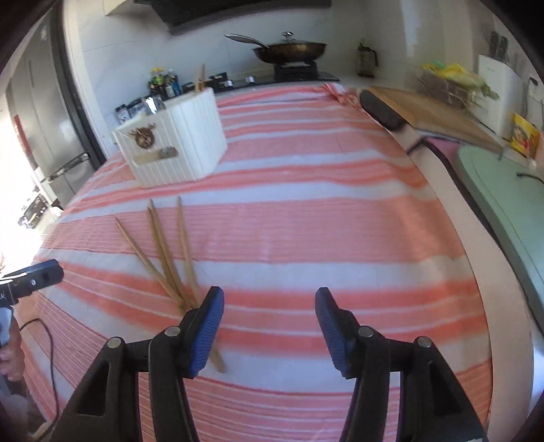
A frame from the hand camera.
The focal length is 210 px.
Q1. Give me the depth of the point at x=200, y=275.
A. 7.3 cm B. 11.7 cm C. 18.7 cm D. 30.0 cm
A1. C

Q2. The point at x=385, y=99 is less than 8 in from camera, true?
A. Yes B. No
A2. B

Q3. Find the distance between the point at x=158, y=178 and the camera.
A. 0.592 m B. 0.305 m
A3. B

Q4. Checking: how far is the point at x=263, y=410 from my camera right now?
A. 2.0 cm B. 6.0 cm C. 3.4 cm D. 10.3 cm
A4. D

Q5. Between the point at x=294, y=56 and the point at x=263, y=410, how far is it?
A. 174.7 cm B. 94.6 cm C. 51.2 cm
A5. B

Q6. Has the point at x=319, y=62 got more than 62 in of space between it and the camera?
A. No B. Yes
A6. A

